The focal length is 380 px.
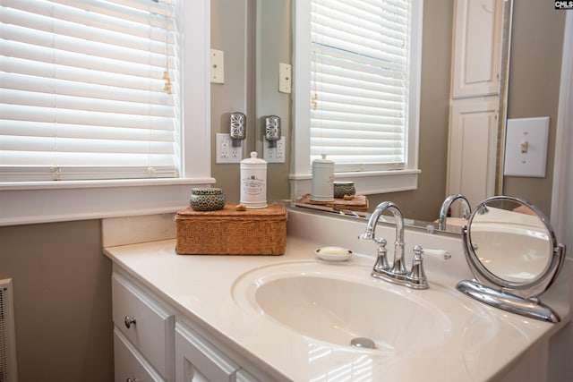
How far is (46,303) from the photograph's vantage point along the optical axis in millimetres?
1137

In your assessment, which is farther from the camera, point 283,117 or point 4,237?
point 283,117

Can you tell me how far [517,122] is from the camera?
0.78m

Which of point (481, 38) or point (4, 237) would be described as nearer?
point (481, 38)

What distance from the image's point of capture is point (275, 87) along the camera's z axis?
1.49m

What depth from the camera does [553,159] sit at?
728 millimetres

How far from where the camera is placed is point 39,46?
3.61 ft

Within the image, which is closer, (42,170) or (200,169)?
(42,170)

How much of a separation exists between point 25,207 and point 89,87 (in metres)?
0.41

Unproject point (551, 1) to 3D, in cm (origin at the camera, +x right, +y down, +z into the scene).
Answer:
(50, -36, 72)

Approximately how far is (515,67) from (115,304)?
1.24 metres

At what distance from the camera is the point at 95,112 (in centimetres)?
121

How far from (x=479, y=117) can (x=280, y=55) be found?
859 millimetres

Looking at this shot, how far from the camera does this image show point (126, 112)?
4.11ft

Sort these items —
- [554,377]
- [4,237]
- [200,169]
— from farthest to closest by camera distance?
[200,169] → [4,237] → [554,377]

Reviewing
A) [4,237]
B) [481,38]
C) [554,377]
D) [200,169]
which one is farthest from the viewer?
[200,169]

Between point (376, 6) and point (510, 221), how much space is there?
74 centimetres

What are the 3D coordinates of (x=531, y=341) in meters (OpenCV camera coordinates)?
(0.38, 0.23, 0.59)

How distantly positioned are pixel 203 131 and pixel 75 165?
432 mm

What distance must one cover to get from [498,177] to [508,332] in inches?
13.3

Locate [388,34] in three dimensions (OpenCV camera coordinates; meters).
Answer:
(0.29, -0.45, 1.09)

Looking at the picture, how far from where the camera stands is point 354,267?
99 cm

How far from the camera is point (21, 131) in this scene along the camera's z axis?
1086 mm
